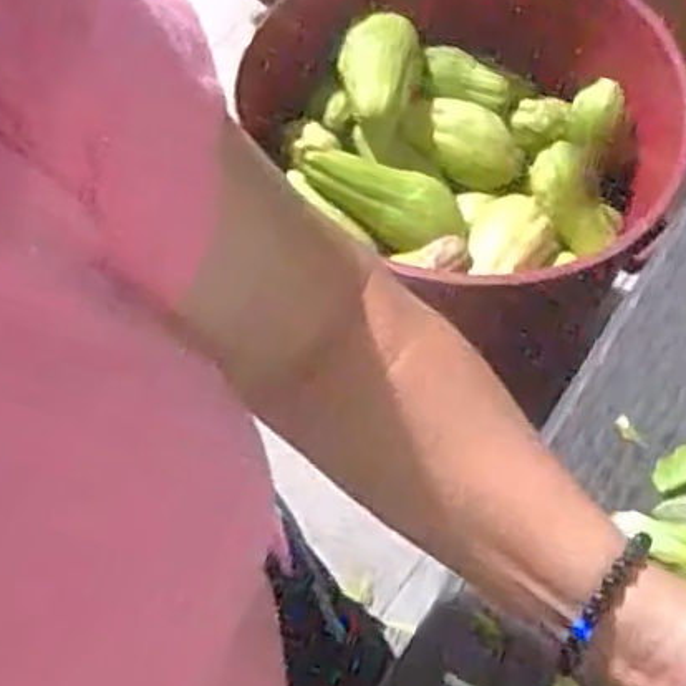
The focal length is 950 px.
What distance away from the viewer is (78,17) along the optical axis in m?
0.233

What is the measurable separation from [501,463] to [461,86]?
2.585ft

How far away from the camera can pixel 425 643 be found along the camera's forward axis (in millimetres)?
546

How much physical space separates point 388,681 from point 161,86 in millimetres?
383

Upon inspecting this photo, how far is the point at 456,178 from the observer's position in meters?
1.082

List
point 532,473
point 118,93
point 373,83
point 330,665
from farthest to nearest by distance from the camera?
1. point 373,83
2. point 330,665
3. point 532,473
4. point 118,93

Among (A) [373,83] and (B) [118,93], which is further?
(A) [373,83]

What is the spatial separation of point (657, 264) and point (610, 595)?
1.153 feet

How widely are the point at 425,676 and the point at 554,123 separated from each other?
0.726 m

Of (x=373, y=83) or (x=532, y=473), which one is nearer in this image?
(x=532, y=473)

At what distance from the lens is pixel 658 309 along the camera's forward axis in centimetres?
64.2

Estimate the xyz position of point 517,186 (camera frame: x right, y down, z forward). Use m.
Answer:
(0.201, -0.179, 1.064)

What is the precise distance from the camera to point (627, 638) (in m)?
0.366

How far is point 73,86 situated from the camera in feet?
0.751

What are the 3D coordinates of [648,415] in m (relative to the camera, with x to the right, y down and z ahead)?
(0.197, 0.047, 0.597)

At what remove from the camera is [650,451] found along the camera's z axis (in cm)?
58.0

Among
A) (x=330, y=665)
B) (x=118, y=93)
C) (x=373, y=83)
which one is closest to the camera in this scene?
(x=118, y=93)

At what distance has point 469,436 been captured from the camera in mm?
389

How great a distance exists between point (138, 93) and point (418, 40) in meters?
0.864

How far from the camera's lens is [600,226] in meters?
1.019

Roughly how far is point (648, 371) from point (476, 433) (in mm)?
273

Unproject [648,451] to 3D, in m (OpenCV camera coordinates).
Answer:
(0.191, 0.068, 0.580)
